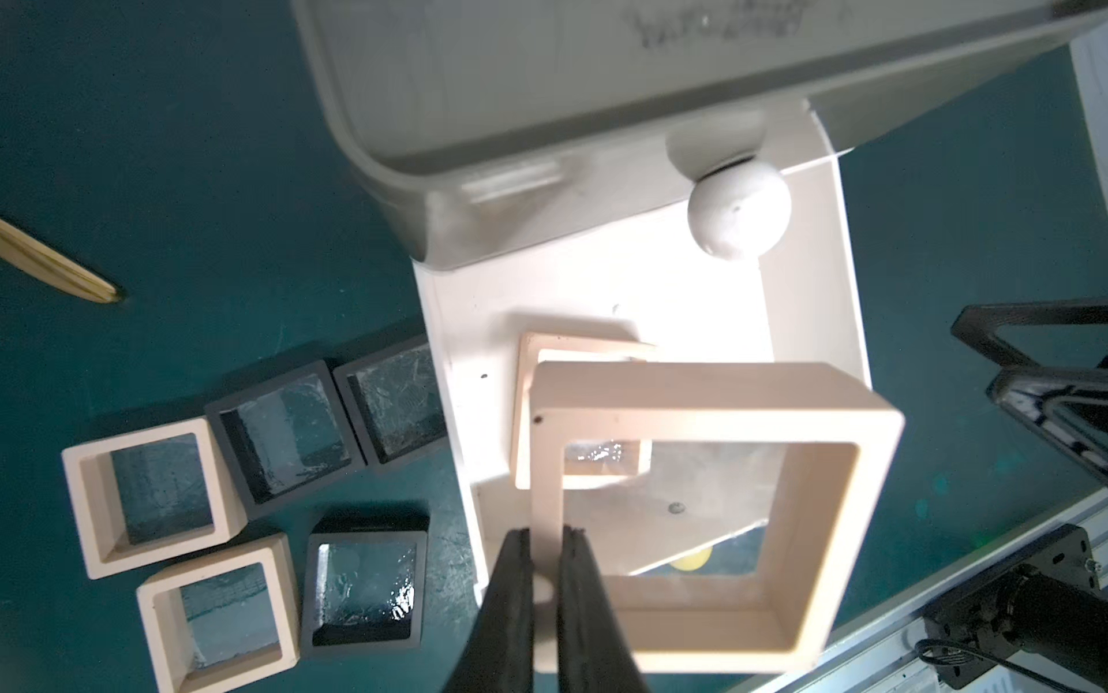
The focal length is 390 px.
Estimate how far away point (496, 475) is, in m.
0.196
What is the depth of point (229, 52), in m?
0.239
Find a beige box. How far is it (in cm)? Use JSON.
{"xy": [109, 552], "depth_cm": 21.9}
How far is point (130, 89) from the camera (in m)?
0.229
